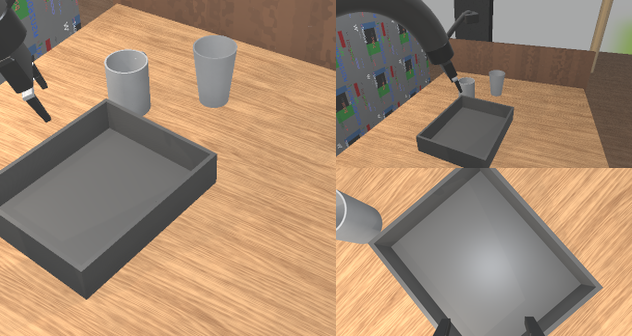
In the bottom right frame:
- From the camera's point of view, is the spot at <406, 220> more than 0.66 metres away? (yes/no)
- no
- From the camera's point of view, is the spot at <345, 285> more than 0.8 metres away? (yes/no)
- no
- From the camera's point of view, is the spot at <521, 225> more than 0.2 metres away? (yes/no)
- yes
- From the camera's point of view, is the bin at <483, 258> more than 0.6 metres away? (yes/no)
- no
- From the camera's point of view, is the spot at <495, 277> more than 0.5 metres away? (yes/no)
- no
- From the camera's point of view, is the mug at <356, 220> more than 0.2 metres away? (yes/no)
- yes
